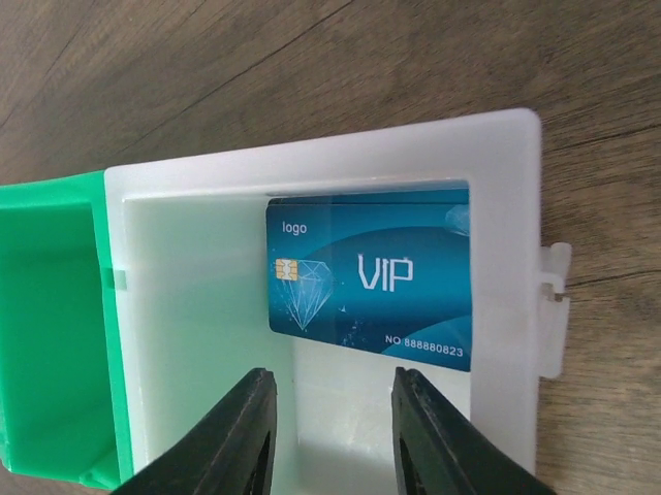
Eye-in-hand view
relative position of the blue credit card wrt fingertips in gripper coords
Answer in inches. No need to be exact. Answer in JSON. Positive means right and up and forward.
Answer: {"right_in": 0, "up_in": 0, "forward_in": 2}
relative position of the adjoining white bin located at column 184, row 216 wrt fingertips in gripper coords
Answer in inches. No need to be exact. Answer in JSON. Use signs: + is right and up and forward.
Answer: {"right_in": -2, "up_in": 1, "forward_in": 2}
